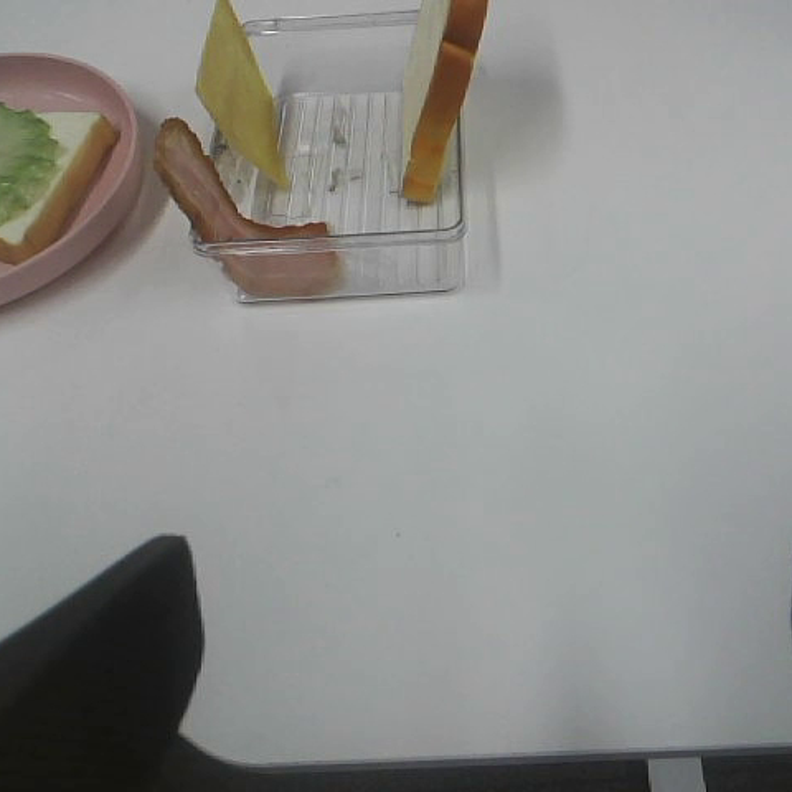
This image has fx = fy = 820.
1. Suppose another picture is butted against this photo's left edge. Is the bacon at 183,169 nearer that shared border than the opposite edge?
yes
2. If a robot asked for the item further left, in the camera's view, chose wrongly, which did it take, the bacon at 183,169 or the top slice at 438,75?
the top slice
